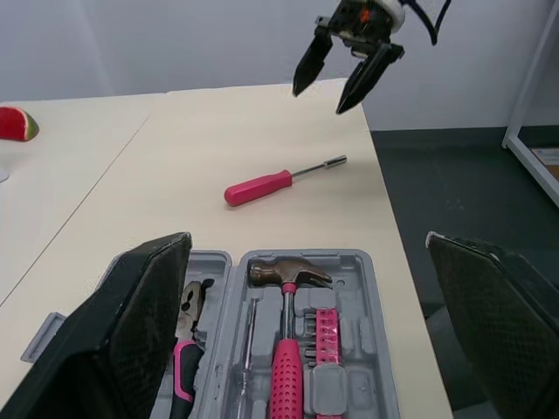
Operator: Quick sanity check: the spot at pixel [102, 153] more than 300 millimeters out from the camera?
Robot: yes
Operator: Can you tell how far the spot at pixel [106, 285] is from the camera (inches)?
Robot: about 2.6 inches
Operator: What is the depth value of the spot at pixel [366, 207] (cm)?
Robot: about 39.2 centimeters
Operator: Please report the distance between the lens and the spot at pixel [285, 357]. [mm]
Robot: about 245 millimeters
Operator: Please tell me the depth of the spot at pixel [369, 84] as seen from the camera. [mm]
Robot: about 333 millimeters
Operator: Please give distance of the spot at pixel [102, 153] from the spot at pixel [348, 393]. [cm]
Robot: about 50.3 centimeters
